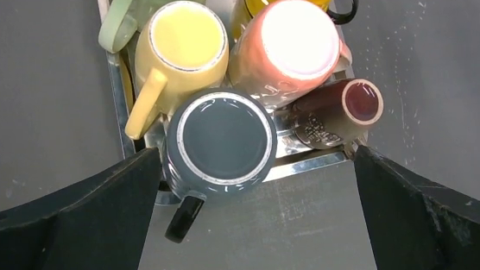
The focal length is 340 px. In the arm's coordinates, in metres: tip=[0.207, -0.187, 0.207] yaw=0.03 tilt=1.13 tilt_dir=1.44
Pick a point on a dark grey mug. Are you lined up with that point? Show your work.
Dark grey mug: at (222, 141)
Where the gripper would land if lowered vertically: (215, 170)
Gap right in the picture ≈ 0.005 m
Gap up in the picture ≈ 0.022 m
Picture right, in the arm's axes = (cos(yaw), sin(yaw)) = (cos(0.03), sin(0.03)) = (1.000, 0.030)
Picture up, in the arm's axes = (-sin(yaw), cos(yaw)) = (-0.030, 1.000)
Move = gap right × picture right + gap up × picture up = 0.005 × (1.000, 0.030) + 0.022 × (-0.030, 1.000) = (0.004, 0.022) m
Target = tip + move = (0.207, -0.187) + (0.004, 0.022) = (0.211, -0.165) m
Distance to move = √(0.004² + 0.022²) = 0.022 m
Lined up (within 0.02 m)? 0.022 ≥ 0.02, so no
